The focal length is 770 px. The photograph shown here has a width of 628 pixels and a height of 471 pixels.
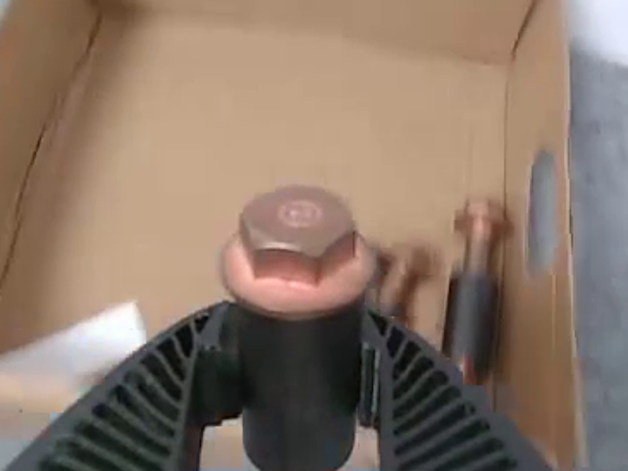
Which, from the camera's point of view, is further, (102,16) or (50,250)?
(102,16)

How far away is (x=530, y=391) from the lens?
0.800 ft

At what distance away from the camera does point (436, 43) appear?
13.19 inches

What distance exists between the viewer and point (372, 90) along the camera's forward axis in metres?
0.33

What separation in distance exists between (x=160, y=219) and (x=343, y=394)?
194 millimetres

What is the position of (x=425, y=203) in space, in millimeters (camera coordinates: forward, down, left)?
(311, -13, -45)

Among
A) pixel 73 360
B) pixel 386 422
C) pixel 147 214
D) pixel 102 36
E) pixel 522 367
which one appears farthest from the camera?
pixel 102 36

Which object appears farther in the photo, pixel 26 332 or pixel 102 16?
pixel 102 16

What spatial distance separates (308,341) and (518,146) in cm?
21.7

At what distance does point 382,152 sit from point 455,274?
0.07 metres

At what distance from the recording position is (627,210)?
317 millimetres

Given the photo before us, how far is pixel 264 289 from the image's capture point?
10.3cm

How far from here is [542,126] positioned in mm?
276

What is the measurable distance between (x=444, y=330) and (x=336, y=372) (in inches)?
6.63

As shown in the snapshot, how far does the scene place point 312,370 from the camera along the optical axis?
0.375 ft

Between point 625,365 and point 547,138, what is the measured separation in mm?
91

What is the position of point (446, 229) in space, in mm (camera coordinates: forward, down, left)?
(306, -2, -53)

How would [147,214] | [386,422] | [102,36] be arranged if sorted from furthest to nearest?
[102,36]
[147,214]
[386,422]

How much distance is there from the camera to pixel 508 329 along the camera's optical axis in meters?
0.28

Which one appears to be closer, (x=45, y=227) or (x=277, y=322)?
(x=277, y=322)

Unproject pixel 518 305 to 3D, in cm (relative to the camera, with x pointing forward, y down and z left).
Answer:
(26.9, 2.4, -7.1)

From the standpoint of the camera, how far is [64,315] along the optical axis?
0.28 metres

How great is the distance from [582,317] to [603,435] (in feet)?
0.14
